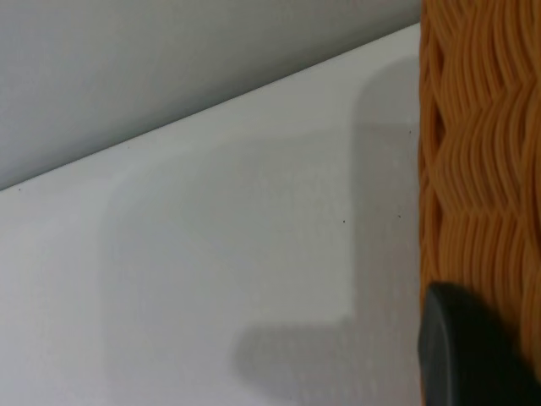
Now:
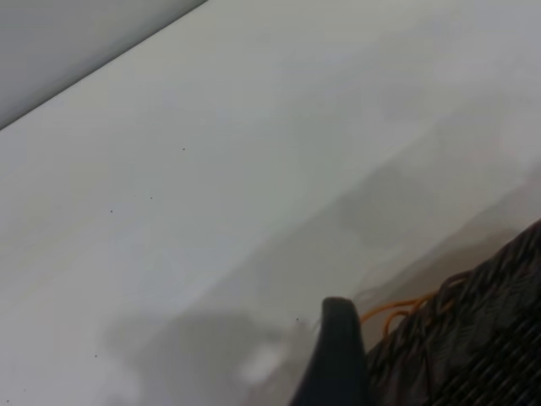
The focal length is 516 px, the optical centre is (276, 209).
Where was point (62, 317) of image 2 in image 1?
[238, 357]
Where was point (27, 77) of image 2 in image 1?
[270, 56]
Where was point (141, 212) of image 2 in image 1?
[370, 245]
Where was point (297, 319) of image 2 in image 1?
out of view
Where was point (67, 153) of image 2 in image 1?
[294, 149]
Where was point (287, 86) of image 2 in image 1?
out of view
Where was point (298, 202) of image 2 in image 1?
out of view
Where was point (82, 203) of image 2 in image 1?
[297, 214]
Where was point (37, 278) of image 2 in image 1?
[221, 295]
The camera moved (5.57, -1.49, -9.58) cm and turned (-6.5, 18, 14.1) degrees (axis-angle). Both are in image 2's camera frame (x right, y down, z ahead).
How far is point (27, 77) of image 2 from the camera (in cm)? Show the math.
Same point in image 1: (270, 56)
Lens distortion: small
With the camera's turn undone = (270, 56) rotated by (6.5, -18, -14.1) degrees = (49, 5)
Disparity in y = 5 - 77 = -72 px
Pixels from centre = 5 - 209 = -204 px
Depth = (focal length * move down - pixels from centre * move ahead) / disparity = (516 * (-1.49) - (-204) * (-9.58)) / (-72) = (-768.84 - 1954.32) / (-72) = -2723.16 / (-72) = 37.8 cm
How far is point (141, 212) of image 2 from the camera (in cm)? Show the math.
Same point in image 1: (370, 245)
Lens distortion: small
With the camera's turn undone = (370, 245) rotated by (6.5, -18, -14.1) degrees = (207, 183)
Disparity in x = 207 - 141 = 66 px
Pixels from centre = 207 - 276 = -69 px
Depth = (focal length * move right - pixels from centre * move ahead) / disparity = (516 * 5.57 - (-69) * (-9.58)) / 66 = (2874.12 - 661.02) / 66 = 2213.1 / 66 = 33.5 cm
